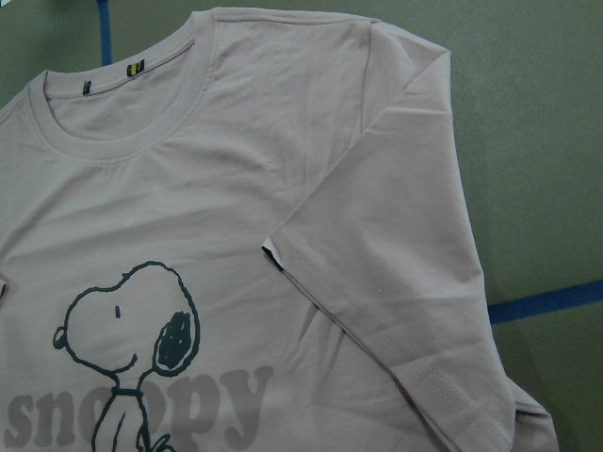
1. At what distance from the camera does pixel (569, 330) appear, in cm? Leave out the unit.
21.6
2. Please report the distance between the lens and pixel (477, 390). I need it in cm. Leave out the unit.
21.4
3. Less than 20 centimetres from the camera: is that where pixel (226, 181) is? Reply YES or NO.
NO
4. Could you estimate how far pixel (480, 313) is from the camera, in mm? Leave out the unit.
222
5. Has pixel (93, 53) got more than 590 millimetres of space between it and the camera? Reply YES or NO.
NO
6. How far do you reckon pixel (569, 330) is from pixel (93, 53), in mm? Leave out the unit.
411
